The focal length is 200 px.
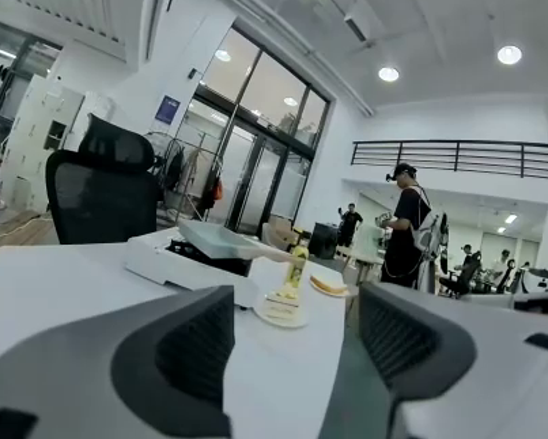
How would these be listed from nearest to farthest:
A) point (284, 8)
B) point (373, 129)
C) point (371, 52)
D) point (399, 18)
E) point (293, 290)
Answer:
point (293, 290) → point (399, 18) → point (284, 8) → point (371, 52) → point (373, 129)

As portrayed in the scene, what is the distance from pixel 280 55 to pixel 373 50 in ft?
7.592

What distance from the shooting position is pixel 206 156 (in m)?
3.846

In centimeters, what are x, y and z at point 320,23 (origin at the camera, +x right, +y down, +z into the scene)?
(93.5, -439.0, 329.9)

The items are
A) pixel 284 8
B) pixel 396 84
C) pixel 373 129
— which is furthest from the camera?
pixel 373 129

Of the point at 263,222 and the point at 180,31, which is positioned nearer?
the point at 180,31

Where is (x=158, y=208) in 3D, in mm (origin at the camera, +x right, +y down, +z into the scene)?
(-2013, -145, 3414)

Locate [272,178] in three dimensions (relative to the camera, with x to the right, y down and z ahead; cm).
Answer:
(-4.1, -98.1, 489.3)

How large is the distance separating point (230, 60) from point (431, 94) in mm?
5340

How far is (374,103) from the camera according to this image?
213.73 inches

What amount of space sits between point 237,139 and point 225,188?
1.077 meters

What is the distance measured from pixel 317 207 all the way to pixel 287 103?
2898 mm

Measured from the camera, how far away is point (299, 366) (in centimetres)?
34.4

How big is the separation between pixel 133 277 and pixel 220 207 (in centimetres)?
397.1

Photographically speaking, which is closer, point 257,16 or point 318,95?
point 257,16

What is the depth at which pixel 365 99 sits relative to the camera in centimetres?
541.5

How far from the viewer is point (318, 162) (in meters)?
5.303

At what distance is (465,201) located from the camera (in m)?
3.777

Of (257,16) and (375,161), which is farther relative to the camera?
(375,161)

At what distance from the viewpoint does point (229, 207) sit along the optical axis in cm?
443.0

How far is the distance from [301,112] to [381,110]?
9.033ft

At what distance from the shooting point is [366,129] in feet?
18.543

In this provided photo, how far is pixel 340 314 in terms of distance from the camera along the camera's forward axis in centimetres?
59.8
